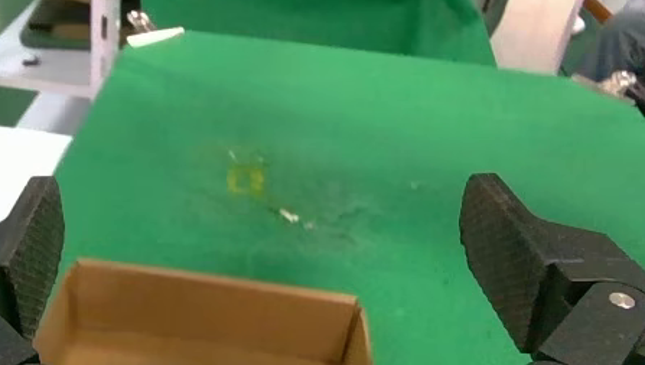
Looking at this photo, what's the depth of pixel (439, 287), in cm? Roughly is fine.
49

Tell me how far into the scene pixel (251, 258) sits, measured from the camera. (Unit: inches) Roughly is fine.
19

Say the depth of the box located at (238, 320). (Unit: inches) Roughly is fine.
15

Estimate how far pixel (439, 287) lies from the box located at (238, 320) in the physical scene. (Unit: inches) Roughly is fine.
7

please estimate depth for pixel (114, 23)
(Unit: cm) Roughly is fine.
66

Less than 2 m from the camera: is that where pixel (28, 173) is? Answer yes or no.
yes

